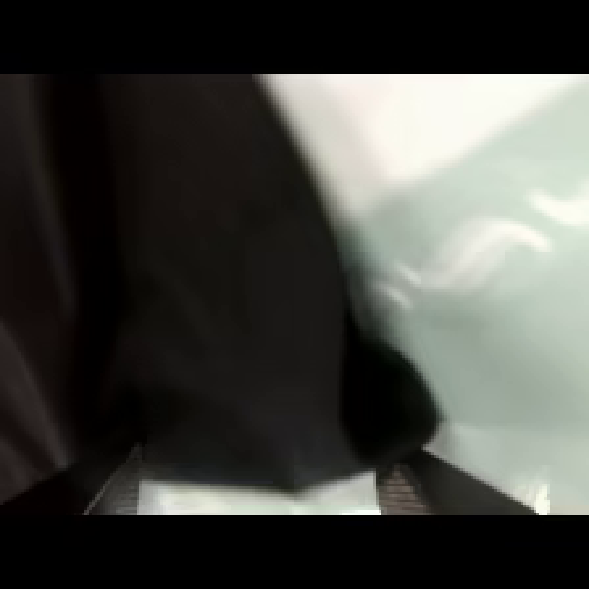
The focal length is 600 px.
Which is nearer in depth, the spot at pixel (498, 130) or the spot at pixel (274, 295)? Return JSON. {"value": "spot at pixel (498, 130)"}
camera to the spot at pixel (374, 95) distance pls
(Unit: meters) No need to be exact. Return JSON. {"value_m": 0.14}
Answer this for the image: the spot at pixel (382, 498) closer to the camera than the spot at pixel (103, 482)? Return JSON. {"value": false}
